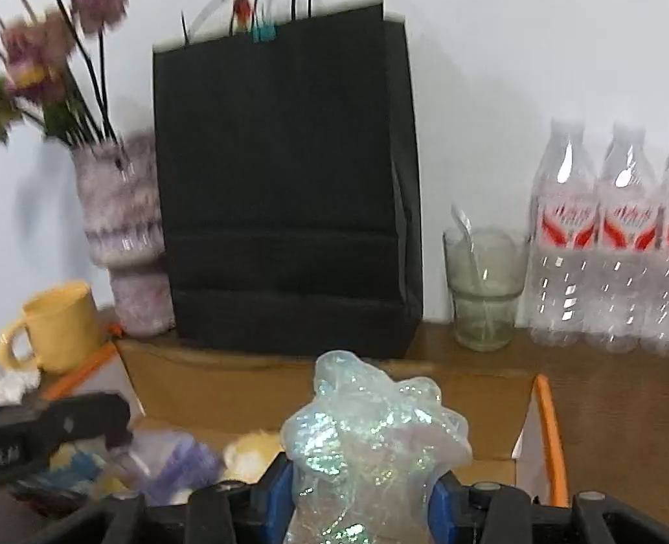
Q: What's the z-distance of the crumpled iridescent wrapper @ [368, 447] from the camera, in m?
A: Looks like 0.119 m.
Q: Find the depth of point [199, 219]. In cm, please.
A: 47.7 cm, roughly.
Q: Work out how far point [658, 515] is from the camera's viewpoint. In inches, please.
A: 8.9 in.
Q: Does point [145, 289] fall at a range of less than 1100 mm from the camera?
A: Yes
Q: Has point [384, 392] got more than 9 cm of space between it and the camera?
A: Yes
